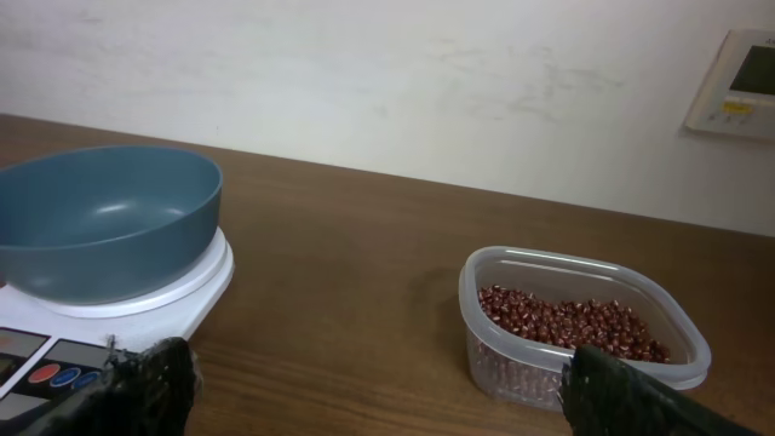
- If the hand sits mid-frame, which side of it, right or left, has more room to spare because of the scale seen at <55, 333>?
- Right
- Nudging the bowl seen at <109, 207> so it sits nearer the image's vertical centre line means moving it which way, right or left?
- Right
